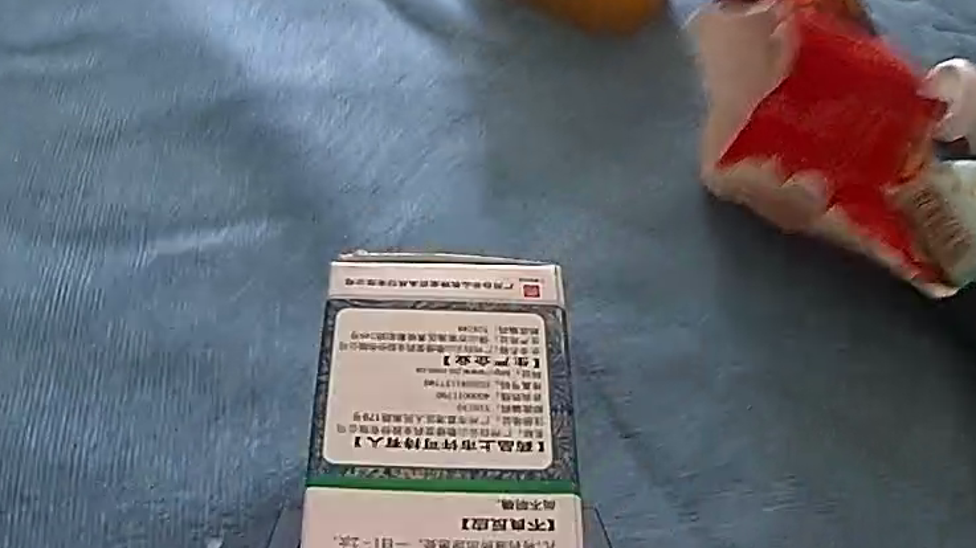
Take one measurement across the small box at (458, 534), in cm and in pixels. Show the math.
True size ≈ 3.3 cm
Opposite edges: (302, 527), (581, 541)
Apparent size = √((581 − 302)² + (541 − 527)²) = 279 px
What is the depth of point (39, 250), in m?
0.16
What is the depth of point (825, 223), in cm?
19.1
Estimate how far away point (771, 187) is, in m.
0.19
